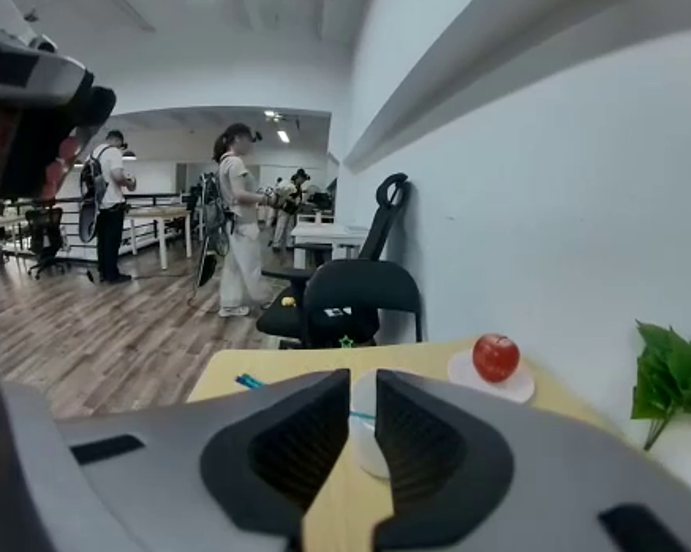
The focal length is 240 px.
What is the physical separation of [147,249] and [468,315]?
17.443 feet

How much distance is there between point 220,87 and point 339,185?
2.036 metres

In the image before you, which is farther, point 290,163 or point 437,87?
point 290,163

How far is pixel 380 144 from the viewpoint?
1.576 meters

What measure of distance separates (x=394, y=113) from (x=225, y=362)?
48.91 inches

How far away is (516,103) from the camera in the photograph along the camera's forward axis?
396mm

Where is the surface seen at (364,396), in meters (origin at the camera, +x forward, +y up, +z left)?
(0.247, -0.131, -0.019)

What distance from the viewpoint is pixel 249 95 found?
7.914 feet

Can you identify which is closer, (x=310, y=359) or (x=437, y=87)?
(x=310, y=359)

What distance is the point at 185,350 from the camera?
153.1 centimetres

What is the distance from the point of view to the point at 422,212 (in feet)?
3.079

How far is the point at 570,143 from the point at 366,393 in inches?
20.93

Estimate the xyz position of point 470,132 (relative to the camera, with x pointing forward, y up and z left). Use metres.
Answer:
(0.587, 0.431, -0.373)

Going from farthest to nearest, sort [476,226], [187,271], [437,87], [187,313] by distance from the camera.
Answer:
1. [187,271]
2. [187,313]
3. [437,87]
4. [476,226]

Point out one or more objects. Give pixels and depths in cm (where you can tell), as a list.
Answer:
- cup (366, 443): 20.9 cm
- star (345, 342)

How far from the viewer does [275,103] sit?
248.1 cm

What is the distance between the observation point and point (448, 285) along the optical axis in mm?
746

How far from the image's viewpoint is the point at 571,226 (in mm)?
312
